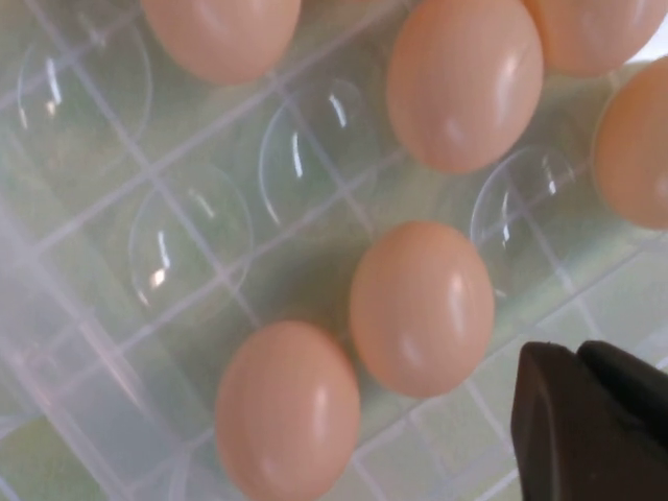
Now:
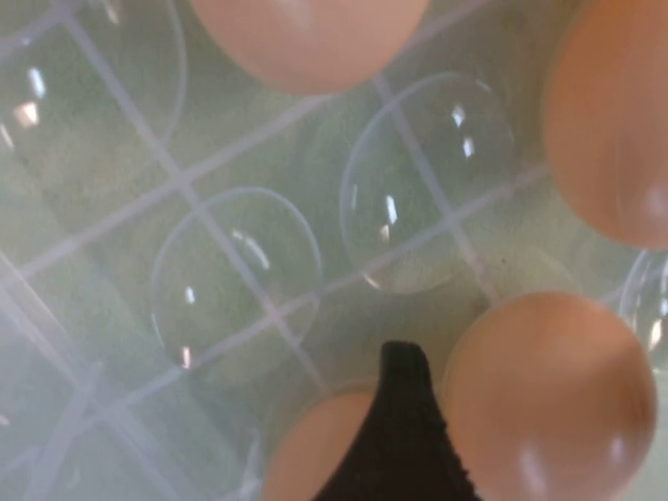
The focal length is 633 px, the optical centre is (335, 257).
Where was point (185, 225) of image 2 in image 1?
[154, 205]
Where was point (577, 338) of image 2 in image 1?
[423, 237]
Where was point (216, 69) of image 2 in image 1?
[172, 95]
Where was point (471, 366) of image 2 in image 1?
[359, 275]
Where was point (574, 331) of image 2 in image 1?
[421, 233]
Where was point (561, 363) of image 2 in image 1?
[413, 253]
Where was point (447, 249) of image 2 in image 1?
[345, 213]
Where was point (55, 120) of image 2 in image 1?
[63, 134]
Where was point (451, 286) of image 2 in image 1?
[352, 241]
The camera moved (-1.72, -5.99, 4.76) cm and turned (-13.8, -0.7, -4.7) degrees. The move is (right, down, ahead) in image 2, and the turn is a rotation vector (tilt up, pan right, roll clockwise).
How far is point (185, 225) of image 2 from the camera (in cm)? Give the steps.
In image 1: (154, 205)
Lens distortion: small
Without the rotation = (154, 205) rotated by (13.8, 0.7, 4.7) degrees = (164, 30)
Parallax in y = 30 - 225 = -195 px
Pixels from centre = 30 - 257 = -227 px
Depth = (focal length * move down - pixels from centre * move ahead) / parallax = (633 * (-5.99) - (-227) * 4.76) / (-195) = (-3791.67 - (-1080.52)) / (-195) = -2711.15 / (-195) = 13.9 cm
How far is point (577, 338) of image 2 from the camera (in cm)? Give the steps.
In image 1: (423, 237)
Lens distortion: small
Without the rotation = (423, 237) rotated by (13.8, 0.7, 4.7) degrees = (442, 88)
Parallax in y = 88 - 338 = -250 px
Pixels from centre = 88 - 257 = -169 px
Depth = (focal length * move down - pixels from centre * move ahead) / parallax = (633 * (-5.99) - (-169) * 4.76) / (-250) = (-3791.67 - (-804.44)) / (-250) = -2987.23 / (-250) = 11.9 cm
